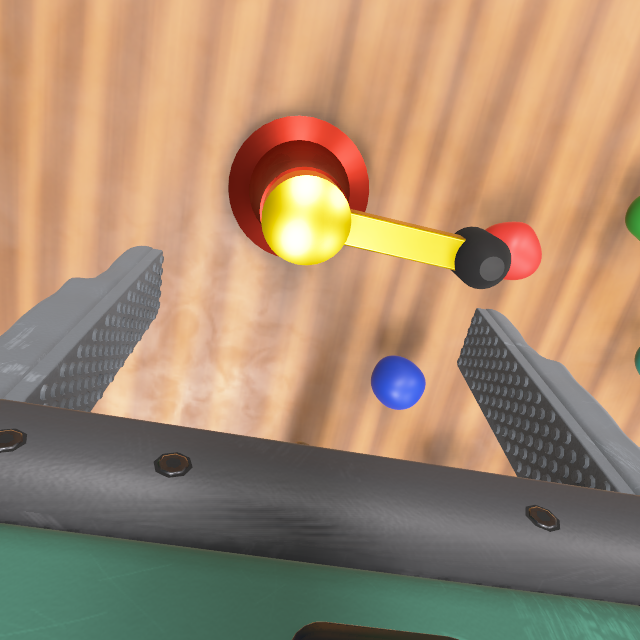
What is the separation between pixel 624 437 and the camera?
0.392ft

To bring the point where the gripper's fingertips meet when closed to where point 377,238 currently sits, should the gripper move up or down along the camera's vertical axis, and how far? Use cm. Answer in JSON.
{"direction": "up", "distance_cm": 4.9}

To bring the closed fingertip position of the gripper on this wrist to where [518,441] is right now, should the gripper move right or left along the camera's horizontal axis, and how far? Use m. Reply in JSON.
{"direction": "right", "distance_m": 0.054}

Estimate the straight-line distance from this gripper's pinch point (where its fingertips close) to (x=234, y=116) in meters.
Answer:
0.304

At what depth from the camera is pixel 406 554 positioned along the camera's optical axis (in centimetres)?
6.1

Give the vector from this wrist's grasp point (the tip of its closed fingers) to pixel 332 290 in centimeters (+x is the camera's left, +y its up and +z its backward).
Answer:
(-1.3, 2.4, -30.8)

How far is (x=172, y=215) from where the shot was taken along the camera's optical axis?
1.499ft

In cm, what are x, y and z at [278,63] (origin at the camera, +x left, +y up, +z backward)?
(3.3, 20.6, -41.8)

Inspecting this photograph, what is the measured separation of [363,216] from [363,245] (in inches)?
0.74

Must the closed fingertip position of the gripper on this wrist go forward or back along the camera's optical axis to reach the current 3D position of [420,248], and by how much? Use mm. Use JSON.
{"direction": "forward", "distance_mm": 155}

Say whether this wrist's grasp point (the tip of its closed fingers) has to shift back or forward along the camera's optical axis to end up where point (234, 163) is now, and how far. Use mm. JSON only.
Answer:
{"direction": "forward", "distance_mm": 244}

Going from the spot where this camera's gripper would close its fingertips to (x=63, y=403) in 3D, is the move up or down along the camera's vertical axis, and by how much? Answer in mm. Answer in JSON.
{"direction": "down", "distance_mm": 21}

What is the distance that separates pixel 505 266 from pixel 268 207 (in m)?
0.154

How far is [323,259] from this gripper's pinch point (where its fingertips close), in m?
0.149

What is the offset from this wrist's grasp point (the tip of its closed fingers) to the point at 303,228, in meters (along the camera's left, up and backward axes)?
(0.009, 0.052, -0.131)

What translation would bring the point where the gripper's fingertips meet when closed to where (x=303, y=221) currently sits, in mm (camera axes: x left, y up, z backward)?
(9, 56, -129)

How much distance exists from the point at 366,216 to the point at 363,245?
0.019 m

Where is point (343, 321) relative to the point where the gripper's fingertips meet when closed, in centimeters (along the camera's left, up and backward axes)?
(-2.4, -0.5, -32.1)

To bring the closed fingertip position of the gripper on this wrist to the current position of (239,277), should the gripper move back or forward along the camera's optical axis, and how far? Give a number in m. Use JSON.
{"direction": "forward", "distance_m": 0.297}

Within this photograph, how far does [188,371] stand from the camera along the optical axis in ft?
1.688
